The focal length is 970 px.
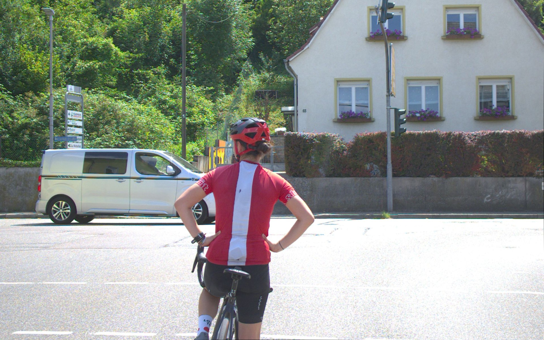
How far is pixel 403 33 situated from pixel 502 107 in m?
4.49

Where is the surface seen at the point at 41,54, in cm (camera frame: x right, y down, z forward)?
(-877, -428, 3719)

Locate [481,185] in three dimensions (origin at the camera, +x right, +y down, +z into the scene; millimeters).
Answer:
(6513, 585, 29941)

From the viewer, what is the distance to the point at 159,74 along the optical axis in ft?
164

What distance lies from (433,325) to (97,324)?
3.06 metres

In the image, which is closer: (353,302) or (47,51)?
(353,302)

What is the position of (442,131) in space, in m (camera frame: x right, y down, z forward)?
(5.35, -1.07, 30.06)

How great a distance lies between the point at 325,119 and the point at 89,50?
14.2m

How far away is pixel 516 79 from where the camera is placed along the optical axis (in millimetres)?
35303

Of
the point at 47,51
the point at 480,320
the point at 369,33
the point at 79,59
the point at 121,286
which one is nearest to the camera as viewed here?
the point at 480,320

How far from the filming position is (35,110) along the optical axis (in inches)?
1372

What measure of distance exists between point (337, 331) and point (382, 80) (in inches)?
1091

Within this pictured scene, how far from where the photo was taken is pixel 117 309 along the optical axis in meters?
9.61

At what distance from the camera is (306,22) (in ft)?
198

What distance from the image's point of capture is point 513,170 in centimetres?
2998

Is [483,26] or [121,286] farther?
[483,26]

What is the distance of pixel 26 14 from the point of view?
4350 cm

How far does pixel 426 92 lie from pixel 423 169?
21.8 feet

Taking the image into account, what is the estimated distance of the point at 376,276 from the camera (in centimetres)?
1232

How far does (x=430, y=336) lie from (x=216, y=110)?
4164cm

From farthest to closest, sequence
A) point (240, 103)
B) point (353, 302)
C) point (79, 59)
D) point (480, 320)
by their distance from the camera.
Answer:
point (240, 103), point (79, 59), point (353, 302), point (480, 320)

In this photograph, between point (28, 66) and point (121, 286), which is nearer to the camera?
point (121, 286)

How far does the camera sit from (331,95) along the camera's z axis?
35.7 metres
